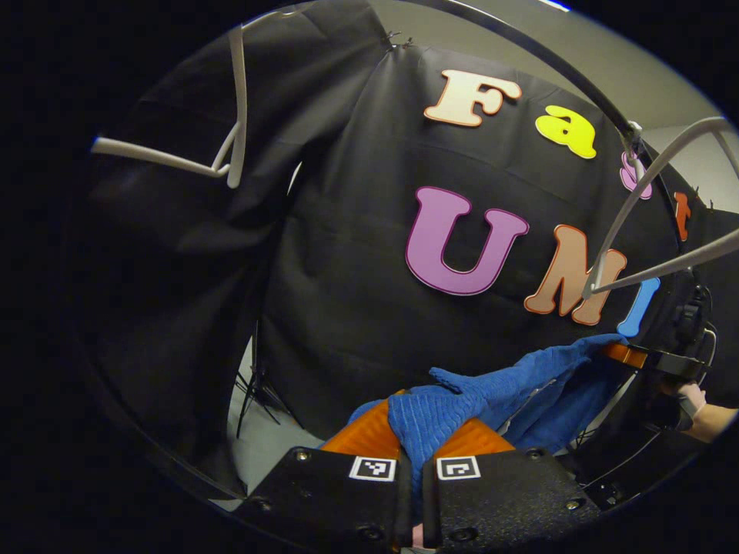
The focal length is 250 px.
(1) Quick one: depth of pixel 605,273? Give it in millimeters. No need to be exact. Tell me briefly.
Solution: 475 mm, roughly.
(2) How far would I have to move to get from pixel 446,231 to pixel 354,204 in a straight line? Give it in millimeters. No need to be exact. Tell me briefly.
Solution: approx 250 mm
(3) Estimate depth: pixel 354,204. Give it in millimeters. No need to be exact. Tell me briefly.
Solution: Somewhere near 613 mm.
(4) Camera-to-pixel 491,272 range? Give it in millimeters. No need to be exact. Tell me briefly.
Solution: Around 571 mm.
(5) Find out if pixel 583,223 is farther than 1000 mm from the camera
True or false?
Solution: false
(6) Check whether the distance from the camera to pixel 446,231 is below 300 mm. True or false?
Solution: false
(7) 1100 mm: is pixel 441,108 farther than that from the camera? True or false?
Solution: false
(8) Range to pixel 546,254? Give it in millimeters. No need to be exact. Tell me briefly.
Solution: Approximately 530 mm.
